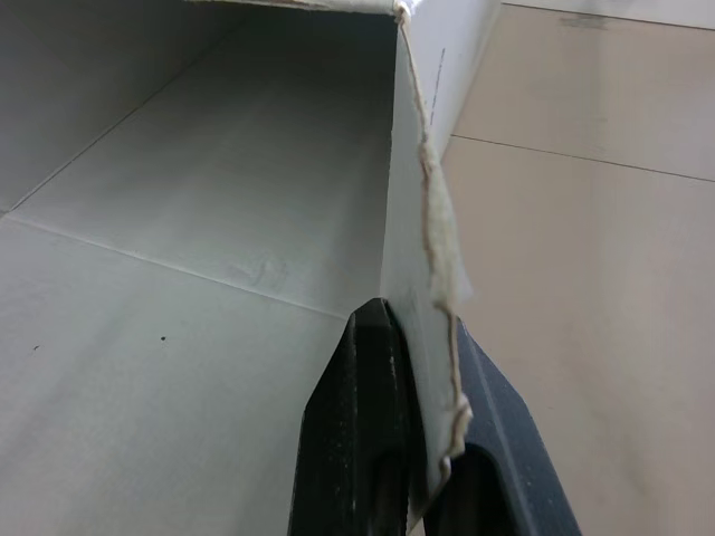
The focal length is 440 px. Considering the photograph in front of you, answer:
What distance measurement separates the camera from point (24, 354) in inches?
4.73

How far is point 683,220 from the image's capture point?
0.479ft

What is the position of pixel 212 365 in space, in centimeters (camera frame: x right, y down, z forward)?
(-3.9, 2.5, 11.7)

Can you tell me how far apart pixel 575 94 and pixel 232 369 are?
0.19 metres

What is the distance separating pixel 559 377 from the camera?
112mm

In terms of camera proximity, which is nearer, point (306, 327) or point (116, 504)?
point (116, 504)

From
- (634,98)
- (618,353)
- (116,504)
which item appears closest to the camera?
(116,504)

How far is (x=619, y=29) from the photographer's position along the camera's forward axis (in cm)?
23.6

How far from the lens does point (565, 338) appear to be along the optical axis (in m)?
0.12

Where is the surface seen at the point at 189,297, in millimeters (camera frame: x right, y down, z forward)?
(-51, 8, 133)

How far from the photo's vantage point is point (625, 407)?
107 mm

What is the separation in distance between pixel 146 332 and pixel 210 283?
0.076 ft

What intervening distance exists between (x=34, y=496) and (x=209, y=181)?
11.4 centimetres

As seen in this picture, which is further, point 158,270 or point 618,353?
point 158,270

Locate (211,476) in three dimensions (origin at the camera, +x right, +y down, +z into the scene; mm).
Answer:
(-33, 47, 99)

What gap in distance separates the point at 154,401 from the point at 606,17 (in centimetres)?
29.8

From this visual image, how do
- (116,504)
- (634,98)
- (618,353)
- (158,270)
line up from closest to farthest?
(116,504) → (618,353) → (158,270) → (634,98)

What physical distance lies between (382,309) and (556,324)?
0.207 feet

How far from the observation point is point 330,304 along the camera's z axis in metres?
0.13

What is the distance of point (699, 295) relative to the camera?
127 mm

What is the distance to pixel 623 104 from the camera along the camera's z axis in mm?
190

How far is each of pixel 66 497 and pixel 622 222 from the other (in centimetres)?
17.7
